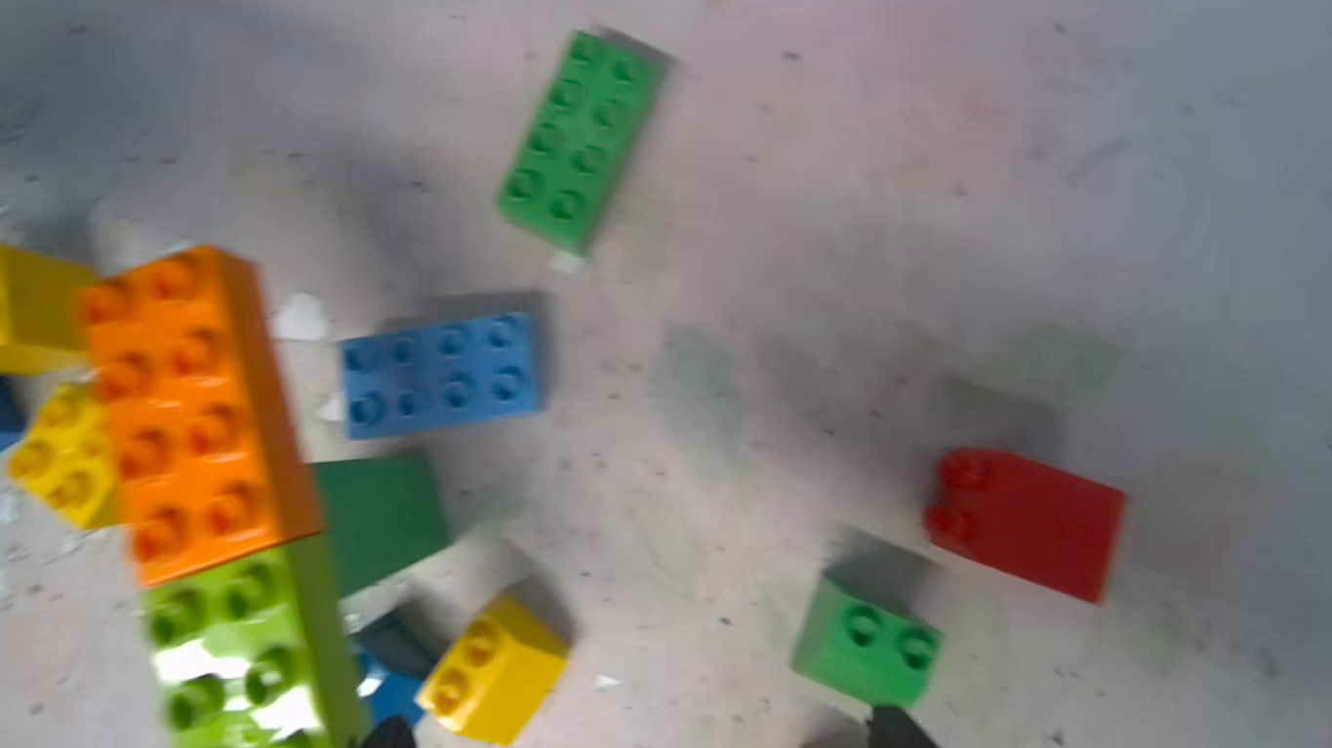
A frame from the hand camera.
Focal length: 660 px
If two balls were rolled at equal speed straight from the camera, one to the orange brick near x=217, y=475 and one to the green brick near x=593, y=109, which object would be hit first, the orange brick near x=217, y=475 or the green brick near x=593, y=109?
the orange brick
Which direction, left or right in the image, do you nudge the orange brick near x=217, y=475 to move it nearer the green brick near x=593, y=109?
right
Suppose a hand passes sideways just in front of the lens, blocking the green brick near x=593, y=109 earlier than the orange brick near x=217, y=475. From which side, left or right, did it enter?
right
